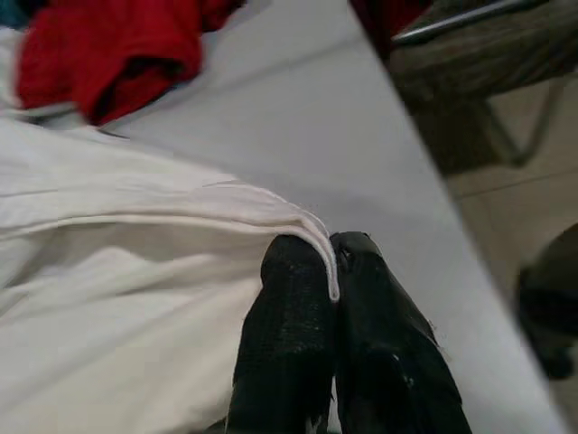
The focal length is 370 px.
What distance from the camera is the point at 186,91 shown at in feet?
0.873

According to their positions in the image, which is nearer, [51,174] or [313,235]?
[313,235]

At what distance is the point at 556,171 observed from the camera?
0.883m

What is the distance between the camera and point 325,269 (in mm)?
74

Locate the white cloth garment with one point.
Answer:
(135,270)

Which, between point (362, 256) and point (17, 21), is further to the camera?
point (17, 21)

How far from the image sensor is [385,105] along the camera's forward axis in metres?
0.211

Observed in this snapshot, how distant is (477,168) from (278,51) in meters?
0.842

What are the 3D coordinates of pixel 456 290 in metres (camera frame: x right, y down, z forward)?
(0.068, 0.029, 0.146)

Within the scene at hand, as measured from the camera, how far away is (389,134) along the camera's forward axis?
0.650 feet

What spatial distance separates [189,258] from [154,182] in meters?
0.056

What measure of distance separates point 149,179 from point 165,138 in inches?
2.89

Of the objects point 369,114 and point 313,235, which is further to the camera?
point 369,114

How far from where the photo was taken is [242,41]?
28.4cm

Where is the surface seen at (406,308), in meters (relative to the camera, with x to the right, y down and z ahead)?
(0.021, 0.016, 0.066)

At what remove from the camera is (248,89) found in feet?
0.817

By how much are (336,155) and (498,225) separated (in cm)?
80.8

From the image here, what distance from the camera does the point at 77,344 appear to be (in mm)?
151
